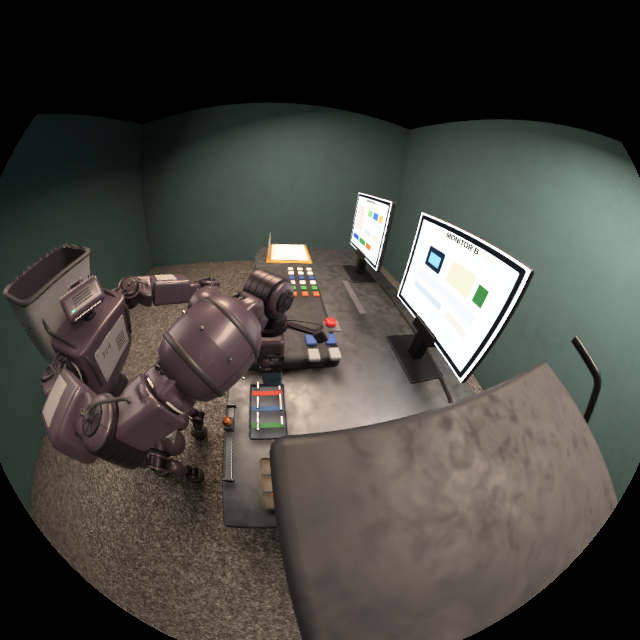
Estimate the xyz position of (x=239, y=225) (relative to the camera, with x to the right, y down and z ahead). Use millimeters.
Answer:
(-1425, -1672, 3295)

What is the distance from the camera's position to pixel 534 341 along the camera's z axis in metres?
1.217

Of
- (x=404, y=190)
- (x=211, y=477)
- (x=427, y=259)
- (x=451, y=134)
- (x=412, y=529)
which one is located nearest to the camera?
(x=412, y=529)

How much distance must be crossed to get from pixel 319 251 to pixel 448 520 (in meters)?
2.285

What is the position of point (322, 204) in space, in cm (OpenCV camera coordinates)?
(4.4, -202.9, 333.1)

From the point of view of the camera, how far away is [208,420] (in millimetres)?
1348

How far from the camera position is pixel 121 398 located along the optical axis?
0.565ft

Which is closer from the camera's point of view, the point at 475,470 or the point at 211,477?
the point at 475,470

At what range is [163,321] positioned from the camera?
213.9 cm

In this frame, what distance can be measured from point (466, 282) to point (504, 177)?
201.6 centimetres

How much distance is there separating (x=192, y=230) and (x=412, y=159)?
414.4 centimetres

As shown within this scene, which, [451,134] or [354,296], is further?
[451,134]

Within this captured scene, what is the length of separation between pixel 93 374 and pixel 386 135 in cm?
448.9

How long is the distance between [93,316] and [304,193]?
11.633 ft

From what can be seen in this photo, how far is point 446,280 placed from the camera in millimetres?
781

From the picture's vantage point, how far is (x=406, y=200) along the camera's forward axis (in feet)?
10.282

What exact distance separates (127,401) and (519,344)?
2.507 metres

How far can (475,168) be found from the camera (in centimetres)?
157.3

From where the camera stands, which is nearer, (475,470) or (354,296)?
(475,470)

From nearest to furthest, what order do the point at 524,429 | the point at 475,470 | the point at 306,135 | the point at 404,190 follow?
the point at 475,470, the point at 524,429, the point at 306,135, the point at 404,190

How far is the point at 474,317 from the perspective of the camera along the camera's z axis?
63.8 cm

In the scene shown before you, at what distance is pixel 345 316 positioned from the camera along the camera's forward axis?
128.6cm

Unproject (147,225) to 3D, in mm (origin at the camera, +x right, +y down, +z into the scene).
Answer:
(-3288, -1801, 2786)
